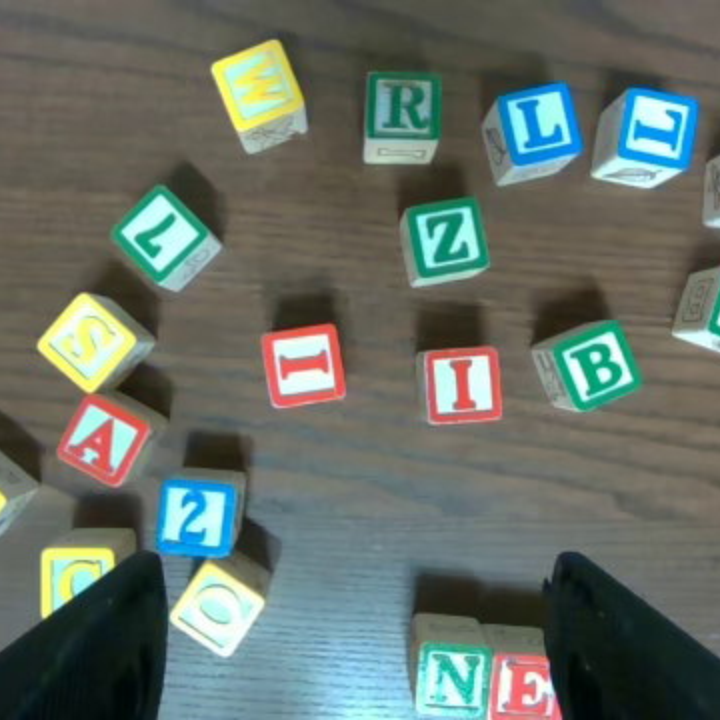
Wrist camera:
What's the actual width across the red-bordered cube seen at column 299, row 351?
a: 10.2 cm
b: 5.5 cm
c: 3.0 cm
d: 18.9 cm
c: 3.0 cm
